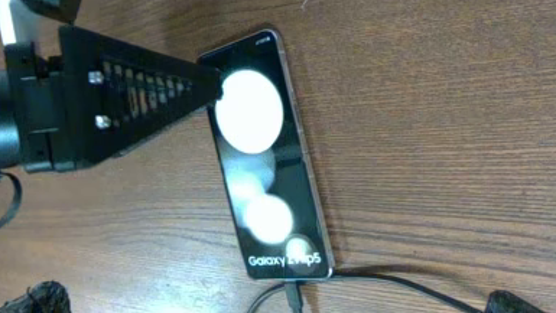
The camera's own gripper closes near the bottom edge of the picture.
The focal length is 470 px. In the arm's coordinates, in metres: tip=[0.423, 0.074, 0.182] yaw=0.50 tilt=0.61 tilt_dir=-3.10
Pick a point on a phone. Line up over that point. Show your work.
Phone: pixel (273, 196)
Spot straight below the gripper: (467, 153)
Gap right in the image ~ -0.120 m
Gap up in the image ~ -0.043 m
Image right, in the arm's axes = (cos(yaw), sin(yaw)) = (cos(0.50), sin(0.50)) = (0.878, 0.479)
Image up, in the arm's axes = (-sin(yaw), cos(yaw)) = (-0.479, 0.878)
Move = gap right * image right + gap up * image up = -0.120 * (0.878, 0.479) + (-0.043) * (-0.479, 0.878) = (-0.085, -0.095) m
Goal = tip + move = (0.423, 0.074) + (-0.085, -0.095) = (0.338, -0.021) m
Distance to move = sqrt((-0.085)**2 + (-0.095)**2) = 0.127 m
Lined up before moving (within 0.02 m)? 0.127 >= 0.02, so no
